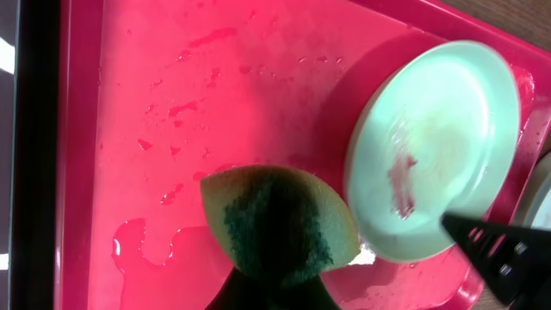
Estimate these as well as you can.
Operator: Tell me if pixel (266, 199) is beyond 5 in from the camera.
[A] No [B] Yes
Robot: A
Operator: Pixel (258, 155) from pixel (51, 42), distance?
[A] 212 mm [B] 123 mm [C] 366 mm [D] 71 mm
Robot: B
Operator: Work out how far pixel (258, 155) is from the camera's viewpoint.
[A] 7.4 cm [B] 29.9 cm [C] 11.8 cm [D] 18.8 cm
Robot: D
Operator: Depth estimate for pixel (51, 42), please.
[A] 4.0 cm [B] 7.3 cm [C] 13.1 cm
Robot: C
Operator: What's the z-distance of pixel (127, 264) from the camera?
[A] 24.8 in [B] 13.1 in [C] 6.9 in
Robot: C
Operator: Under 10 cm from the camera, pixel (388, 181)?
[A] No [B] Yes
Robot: A
